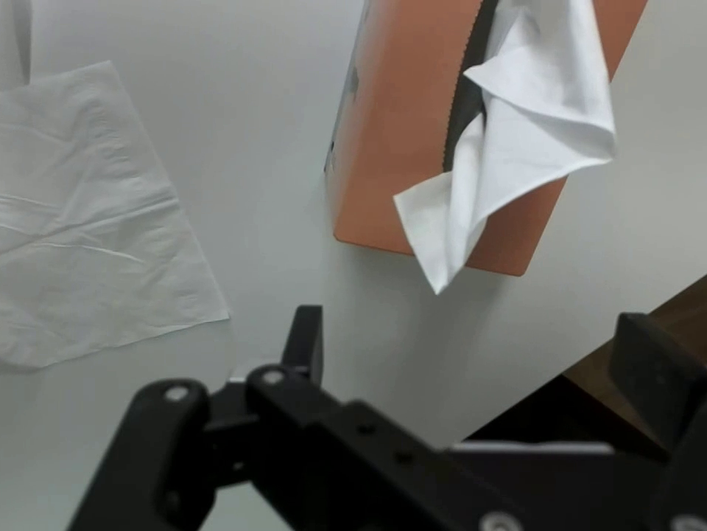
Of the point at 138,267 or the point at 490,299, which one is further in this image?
the point at 490,299

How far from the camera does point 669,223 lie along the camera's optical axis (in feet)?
1.48

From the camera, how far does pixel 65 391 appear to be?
1.546 ft

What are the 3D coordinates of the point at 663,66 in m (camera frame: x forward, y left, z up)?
(0.390, -0.227, 0.146)

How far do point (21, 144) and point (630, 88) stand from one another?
16.98 inches

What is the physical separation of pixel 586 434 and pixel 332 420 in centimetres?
54.2

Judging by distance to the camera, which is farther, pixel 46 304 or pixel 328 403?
pixel 46 304

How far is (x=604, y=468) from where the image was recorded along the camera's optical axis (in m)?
0.09

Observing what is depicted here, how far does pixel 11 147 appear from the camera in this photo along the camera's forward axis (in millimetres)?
369

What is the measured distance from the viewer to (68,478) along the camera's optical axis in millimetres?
519

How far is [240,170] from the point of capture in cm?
39.7

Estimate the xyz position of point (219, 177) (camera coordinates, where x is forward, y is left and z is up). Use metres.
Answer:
(0.398, 0.097, 0.064)

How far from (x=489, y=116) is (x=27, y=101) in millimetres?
308

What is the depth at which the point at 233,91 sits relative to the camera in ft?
1.22

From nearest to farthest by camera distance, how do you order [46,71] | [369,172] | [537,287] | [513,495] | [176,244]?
[513,495] < [369,172] < [46,71] < [176,244] < [537,287]

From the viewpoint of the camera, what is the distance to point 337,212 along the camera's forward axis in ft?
0.96

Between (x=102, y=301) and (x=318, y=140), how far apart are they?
0.701 ft

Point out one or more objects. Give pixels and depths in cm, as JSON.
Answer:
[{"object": "loose white sheet", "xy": [49, 251], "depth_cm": 40.6}, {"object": "table", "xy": [262, 147], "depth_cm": 39.0}, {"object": "tissue box", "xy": [403, 140], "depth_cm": 27.0}]
